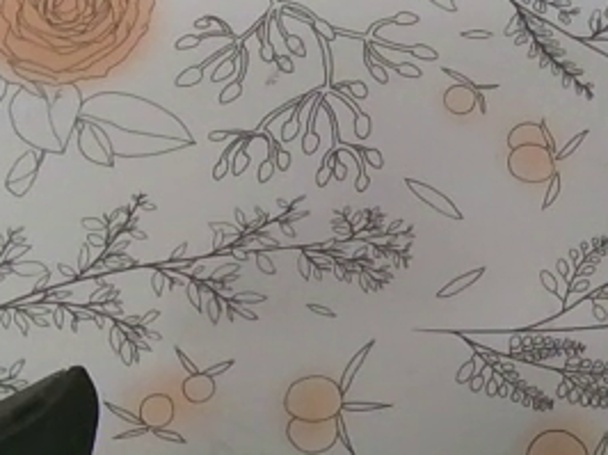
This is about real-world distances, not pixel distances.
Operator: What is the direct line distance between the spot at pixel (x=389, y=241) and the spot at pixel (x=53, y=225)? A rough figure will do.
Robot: about 7 cm
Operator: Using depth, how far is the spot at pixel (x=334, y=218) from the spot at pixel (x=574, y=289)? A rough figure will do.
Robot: about 5 cm
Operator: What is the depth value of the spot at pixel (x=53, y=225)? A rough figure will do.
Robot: about 19 cm
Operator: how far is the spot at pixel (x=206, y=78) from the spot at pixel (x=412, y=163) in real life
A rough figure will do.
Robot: about 5 cm
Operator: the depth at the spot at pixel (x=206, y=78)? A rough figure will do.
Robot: about 20 cm
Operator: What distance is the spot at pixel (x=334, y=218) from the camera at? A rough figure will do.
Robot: about 19 cm
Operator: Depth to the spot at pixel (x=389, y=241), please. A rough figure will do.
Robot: about 18 cm
